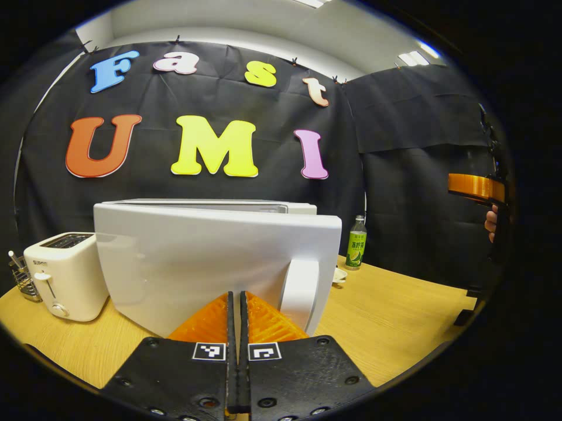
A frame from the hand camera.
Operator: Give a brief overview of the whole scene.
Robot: A fisheye view shows a gripper in front of a white microwave whose door is open, standing on a wooden table. A white toaster sits to the left and a green bottle to the right. Behind them, colourful letters spelling "Fast UMI" hang on a black curtain.
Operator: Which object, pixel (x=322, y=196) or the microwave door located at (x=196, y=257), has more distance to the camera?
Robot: pixel (x=322, y=196)
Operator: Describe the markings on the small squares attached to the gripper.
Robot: Black-and-white blocky marker patterns
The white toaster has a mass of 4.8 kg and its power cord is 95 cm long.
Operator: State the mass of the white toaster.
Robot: The white toaster has a mass of 4.8 kg.
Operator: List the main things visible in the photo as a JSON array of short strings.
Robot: ["colourful letters", "black curtain", "white microwave with open door", "white toaster", "green bottle", "wooden table", "gripper with orange fingers", "black-and-white square markers"]
